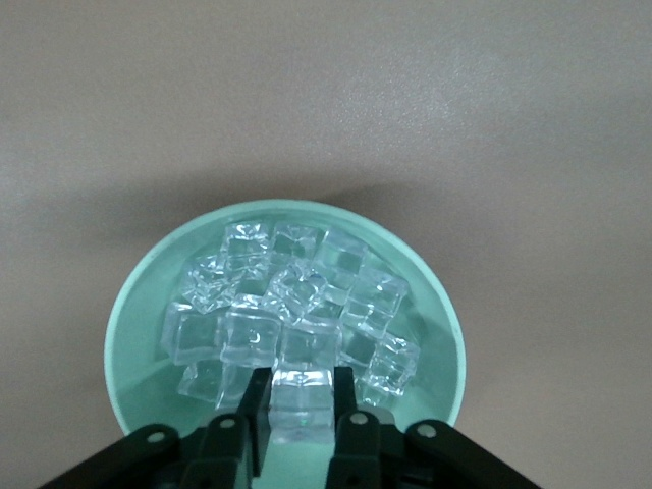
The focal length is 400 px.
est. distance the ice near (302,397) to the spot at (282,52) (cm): 14
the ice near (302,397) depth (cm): 14
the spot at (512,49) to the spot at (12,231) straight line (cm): 25
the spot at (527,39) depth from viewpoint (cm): 17
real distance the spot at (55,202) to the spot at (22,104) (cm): 5
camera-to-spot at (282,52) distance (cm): 17
